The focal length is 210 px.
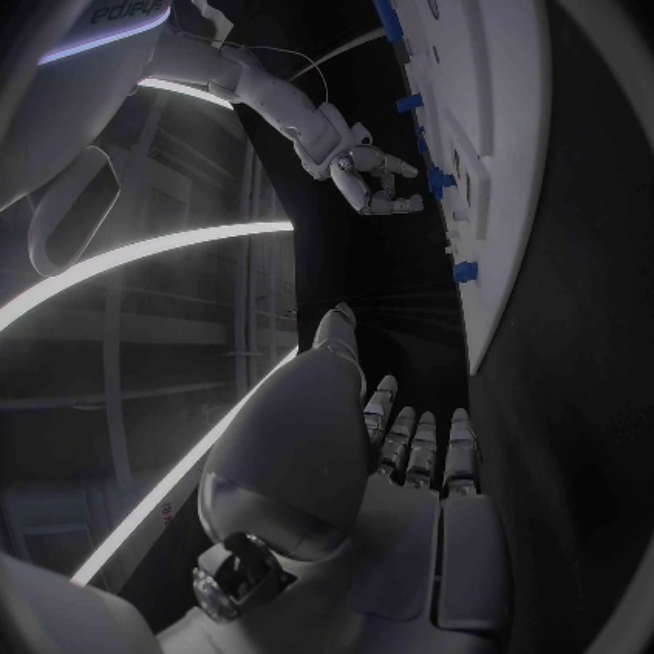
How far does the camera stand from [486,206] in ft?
0.381

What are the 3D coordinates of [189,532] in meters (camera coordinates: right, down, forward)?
(-0.574, 0.665, 0.592)

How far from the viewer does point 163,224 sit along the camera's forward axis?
190.8 centimetres

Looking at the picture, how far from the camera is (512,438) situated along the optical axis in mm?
106

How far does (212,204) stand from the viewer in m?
2.351

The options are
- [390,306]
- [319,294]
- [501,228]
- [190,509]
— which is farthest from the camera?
[319,294]

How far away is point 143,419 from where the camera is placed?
152.6 centimetres

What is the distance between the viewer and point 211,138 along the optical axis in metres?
2.371

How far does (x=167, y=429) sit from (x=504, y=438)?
8.240 ft

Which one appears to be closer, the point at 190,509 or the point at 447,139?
the point at 447,139

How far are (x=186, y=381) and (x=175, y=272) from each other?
3.030 ft

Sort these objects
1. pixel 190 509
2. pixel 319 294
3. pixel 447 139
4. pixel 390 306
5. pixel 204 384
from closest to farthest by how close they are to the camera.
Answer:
1. pixel 447 139
2. pixel 190 509
3. pixel 390 306
4. pixel 319 294
5. pixel 204 384

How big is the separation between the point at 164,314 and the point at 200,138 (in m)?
2.097

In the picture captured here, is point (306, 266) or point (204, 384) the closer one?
point (306, 266)

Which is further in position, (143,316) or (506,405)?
(143,316)

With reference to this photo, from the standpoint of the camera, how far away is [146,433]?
5.029 feet

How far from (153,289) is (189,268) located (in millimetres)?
436

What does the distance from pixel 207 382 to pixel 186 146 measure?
2.518m

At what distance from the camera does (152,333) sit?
1640 mm

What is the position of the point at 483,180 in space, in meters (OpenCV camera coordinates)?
(0.101, -0.079, 0.104)

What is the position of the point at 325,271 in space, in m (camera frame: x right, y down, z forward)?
(-0.012, -0.311, 1.457)

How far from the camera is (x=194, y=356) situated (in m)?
1.991

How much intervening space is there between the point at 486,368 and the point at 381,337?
893 mm
